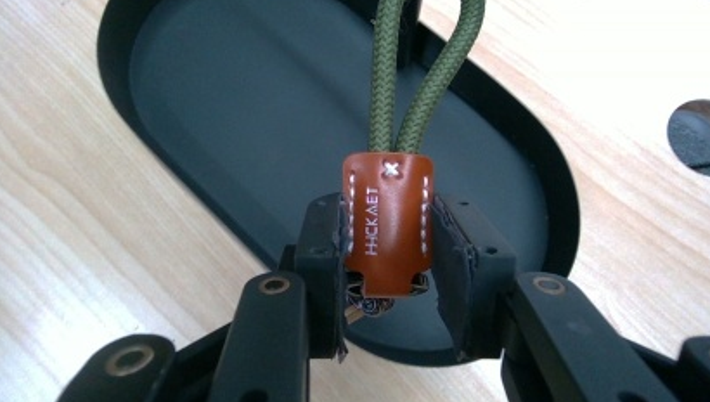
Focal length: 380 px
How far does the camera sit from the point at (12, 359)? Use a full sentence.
In camera coordinates, the point at (12, 359) has a depth of 8.1 inches.

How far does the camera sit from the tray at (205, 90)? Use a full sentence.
In camera coordinates, the tray at (205, 90) has a depth of 9.3 inches.

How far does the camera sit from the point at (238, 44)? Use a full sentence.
In camera coordinates, the point at (238, 44) has a depth of 9.6 inches.

